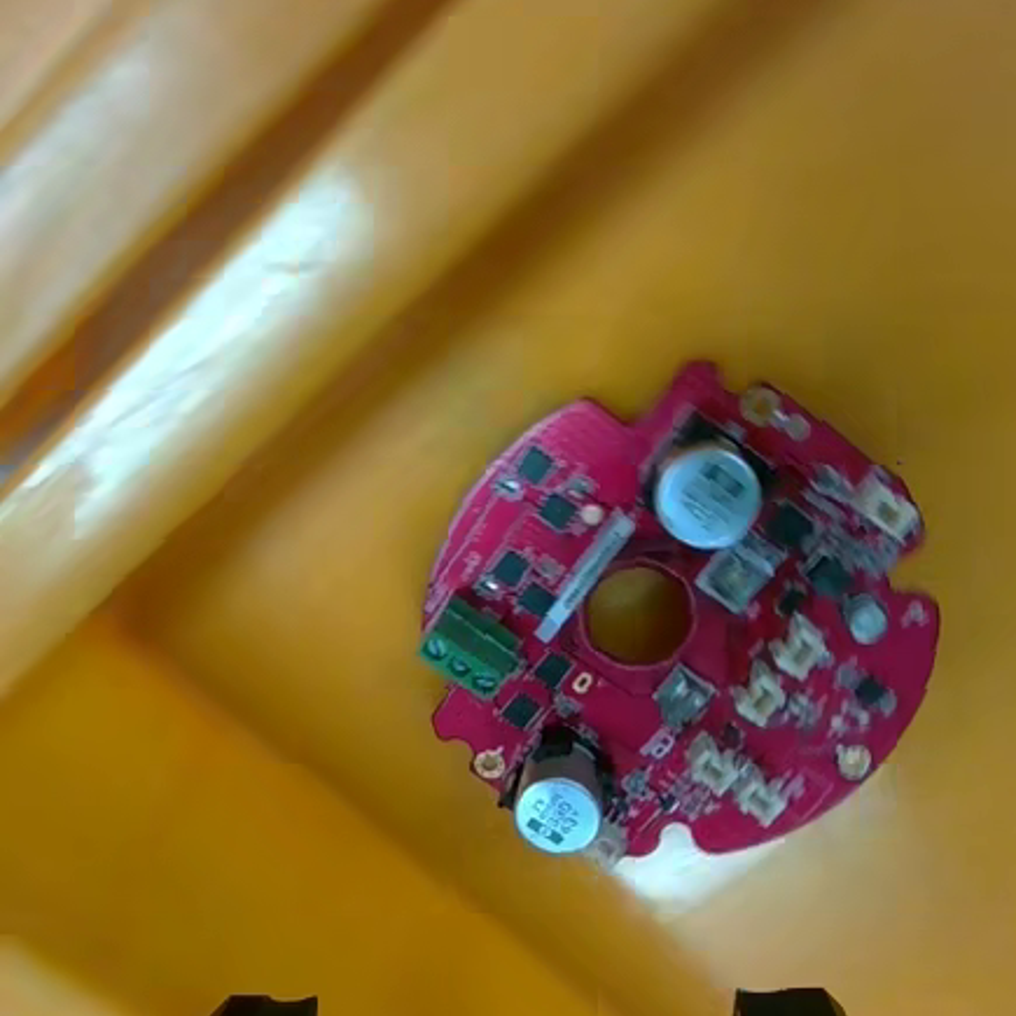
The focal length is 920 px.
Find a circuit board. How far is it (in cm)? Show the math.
Pixel: (701, 713)
Edge pixels: (425, 663), (891, 575)
Apparent size = sqrt((891 - 425)**2 + (663 - 575)**2) = 474 px
Actual size ~ 8.2 cm
Distance from the camera = focal length * actual size / apparent size = 920 * 8.2 / 474 = 15.9 cm
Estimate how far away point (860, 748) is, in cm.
17.0
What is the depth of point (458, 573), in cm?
16.6
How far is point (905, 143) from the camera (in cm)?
14.3
